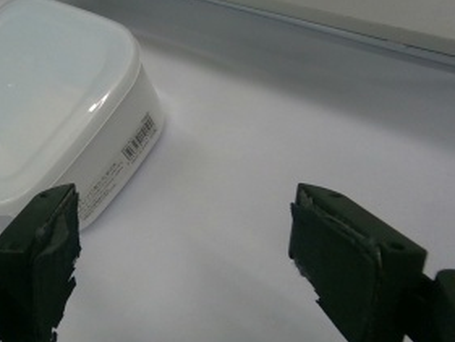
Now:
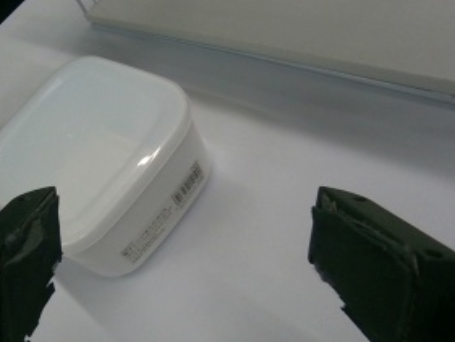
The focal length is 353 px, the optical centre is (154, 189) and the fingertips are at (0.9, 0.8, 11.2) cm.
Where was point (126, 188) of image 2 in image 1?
[71, 140]
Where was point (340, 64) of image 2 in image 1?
[299, 10]
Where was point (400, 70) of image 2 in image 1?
[358, 18]
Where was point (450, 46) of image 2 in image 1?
out of view
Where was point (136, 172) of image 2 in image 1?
[81, 124]
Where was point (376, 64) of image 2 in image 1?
[335, 10]
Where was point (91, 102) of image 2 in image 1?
[33, 47]
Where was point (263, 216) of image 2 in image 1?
[217, 171]
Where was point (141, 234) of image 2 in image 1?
[90, 190]
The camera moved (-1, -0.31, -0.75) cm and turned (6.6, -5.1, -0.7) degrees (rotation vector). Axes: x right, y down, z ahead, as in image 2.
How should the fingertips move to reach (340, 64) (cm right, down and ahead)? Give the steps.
Same point in image 1: (299, 10)
Lens distortion: small
Corrected for the turn = (299, 10) rotated by (-6.6, 5.1, 0.7) degrees = (331, 54)
Parallax in y = 54 − 64 = -10 px
Pixels from centre = 54 − 189 = -135 px
Depth = (focal length × move down − pixels from centre × move ahead) / parallax = (353 × (-0.31) − (-135) × (-0.75)) / (-10) = (-109.43 − 101.25) / (-10) = -210.68 / (-10) = 21.1 cm
Right of the camera = (x − centre x) × depth / focal length = (340 − 154) × 21.1 / 353 = 11.1 cm
Down from the camera = (y − centre y) × depth / focal length = (64 − 189) × 21.1 / 353 = -7.5 cm
From the fingertips = (right, down, depth) − fingertips = (11.1, -7.5, 21.1) − (0.9, 0.8, 11.2) = (10.2, -8.3, 9.9) cm
Is that point where the fingertips would close? no
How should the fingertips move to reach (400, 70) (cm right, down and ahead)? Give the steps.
Same point in image 1: (358, 18)
Lens distortion: small
Corrected for the turn = (358, 18) rotated by (-6.6, 5.1, 0.7) degrees = (393, 60)
Parallax in y = 60 − 70 = -10 px
Pixels from centre = 60 − 189 = -129 px
Depth = (focal length × move down − pixels from centre × move ahead) / parallax = (353 × (-0.31) − (-129) × (-0.75)) / (-10) = (-109.43 − 96.75) / (-10) = -206.18 / (-10) = 20.6 cm
Right of the camera ≈ 14.6 cm
Down from the camera ≈ -7.0 cm
From the fingertips = (right, down, depth) − fingertips = (14.6, -7.0, 20.6) − (0.9, 0.8, 11.2) = (13.7, -7.8, 9.4) cm
Is that point where the fingertips would close? no
